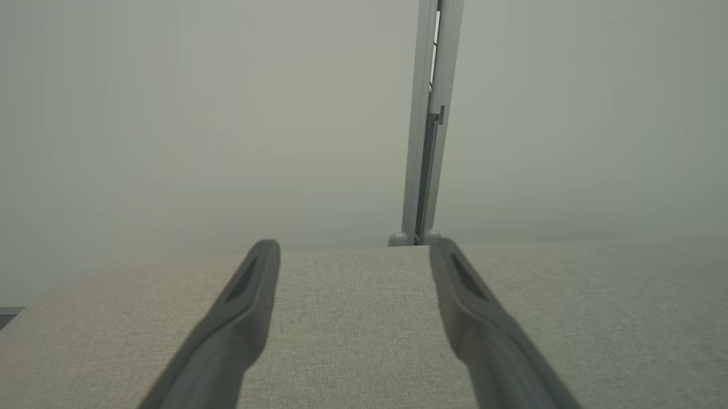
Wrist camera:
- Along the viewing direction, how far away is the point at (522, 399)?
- about 61 mm
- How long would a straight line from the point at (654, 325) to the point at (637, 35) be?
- about 583 mm
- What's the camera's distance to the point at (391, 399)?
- about 276 mm
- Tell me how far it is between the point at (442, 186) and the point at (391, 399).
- about 564 mm
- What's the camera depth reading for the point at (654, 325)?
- about 356 mm
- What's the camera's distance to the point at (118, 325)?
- about 352 mm
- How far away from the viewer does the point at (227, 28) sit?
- about 629 mm
